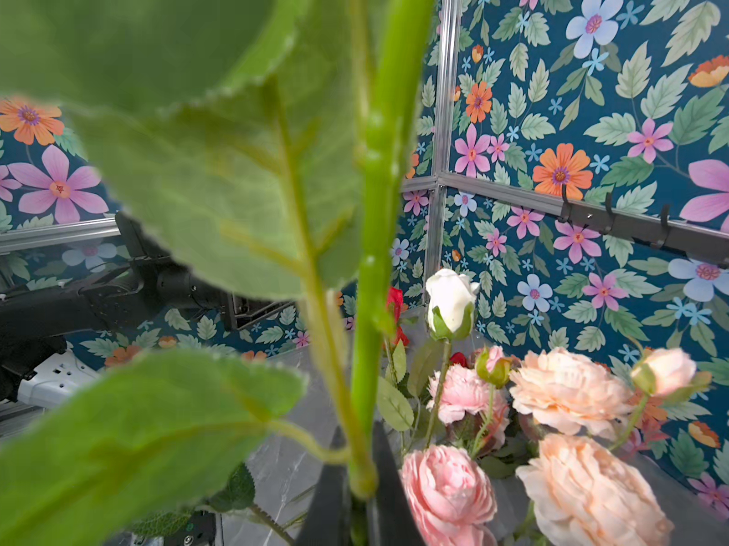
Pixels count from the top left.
sensor-to-point at (719, 109) distance: 42.6 cm.
sensor-to-point at (534, 343) distance: 78.6 cm.
sensor-to-point at (672, 130) distance: 47.3 cm.
sensor-to-point at (695, 217) distance: 47.9 cm.
sensor-to-point at (682, 35) distance: 43.7 cm.
sensor-to-point at (80, 259) distance: 60.9 cm.
distance between the point at (534, 343) and the point at (80, 259): 103.9 cm.
the point at (94, 364) to the point at (682, 35) dist: 122.3 cm.
